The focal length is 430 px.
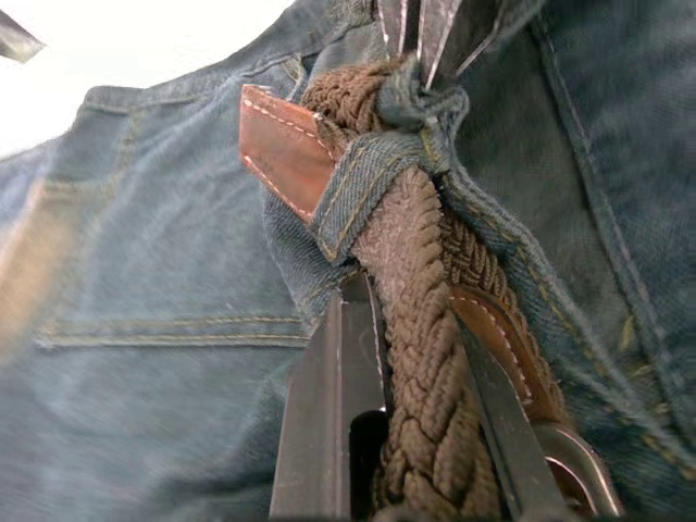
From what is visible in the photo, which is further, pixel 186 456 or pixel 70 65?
pixel 70 65

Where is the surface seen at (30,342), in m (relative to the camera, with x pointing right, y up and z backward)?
(-0.147, -0.038, -0.199)

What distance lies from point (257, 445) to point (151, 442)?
4.5 centimetres

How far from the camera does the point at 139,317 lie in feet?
0.58

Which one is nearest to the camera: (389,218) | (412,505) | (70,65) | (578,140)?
(412,505)

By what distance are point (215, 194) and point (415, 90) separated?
131 mm

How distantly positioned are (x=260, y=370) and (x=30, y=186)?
233mm

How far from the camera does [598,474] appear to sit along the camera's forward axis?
0.07 m

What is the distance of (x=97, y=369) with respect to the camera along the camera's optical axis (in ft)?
0.57

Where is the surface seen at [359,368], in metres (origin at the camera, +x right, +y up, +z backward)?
(0.002, -0.016, -0.065)

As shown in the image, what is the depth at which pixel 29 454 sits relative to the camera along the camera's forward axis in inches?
6.51

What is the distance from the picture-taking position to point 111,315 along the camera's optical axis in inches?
7.31

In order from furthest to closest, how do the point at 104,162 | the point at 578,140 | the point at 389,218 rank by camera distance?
the point at 104,162
the point at 578,140
the point at 389,218

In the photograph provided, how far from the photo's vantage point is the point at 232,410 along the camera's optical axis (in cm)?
13.7

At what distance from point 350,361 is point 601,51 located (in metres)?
0.12

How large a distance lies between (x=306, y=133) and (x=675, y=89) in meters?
0.10

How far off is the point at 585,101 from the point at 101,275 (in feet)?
0.68

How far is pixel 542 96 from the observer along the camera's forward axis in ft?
0.43

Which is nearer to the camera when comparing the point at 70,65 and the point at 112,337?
the point at 112,337

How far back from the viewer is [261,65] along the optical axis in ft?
0.74

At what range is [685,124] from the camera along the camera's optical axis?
0.11 m

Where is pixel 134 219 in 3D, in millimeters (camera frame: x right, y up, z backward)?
(-105, 21, -212)

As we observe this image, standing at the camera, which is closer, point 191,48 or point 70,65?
point 191,48
